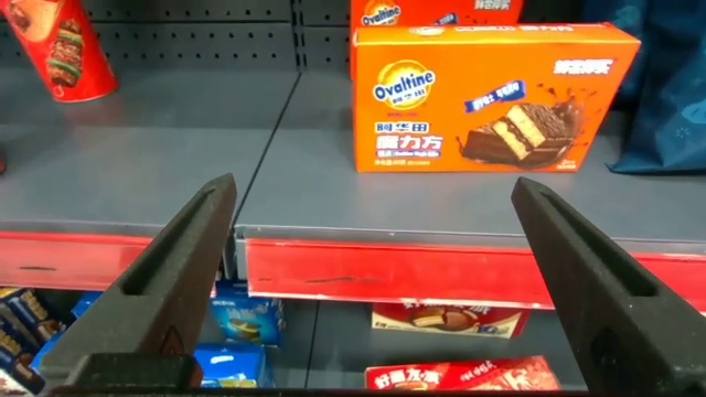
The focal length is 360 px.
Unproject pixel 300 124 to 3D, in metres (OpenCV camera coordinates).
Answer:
(-0.052, -0.075, 0.368)

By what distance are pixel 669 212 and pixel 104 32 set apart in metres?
0.64

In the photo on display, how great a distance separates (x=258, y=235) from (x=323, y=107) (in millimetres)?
197

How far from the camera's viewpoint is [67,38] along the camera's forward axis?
1.247 ft

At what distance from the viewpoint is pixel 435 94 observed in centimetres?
25.4

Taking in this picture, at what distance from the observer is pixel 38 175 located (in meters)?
0.30

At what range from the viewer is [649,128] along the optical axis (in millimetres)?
284

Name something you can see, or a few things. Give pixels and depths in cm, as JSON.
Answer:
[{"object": "shelf", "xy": [154, 143], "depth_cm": 34.3}]

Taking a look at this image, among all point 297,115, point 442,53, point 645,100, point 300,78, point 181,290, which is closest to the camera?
point 181,290

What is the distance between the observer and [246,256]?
24.8cm

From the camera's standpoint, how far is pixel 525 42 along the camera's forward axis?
231 millimetres

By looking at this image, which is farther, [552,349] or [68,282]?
[552,349]

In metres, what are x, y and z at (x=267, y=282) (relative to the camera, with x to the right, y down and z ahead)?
(-0.059, 0.060, 0.252)

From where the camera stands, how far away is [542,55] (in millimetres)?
235

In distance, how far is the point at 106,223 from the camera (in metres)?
0.26

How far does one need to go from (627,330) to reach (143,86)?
0.52 metres

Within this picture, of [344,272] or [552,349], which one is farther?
[552,349]
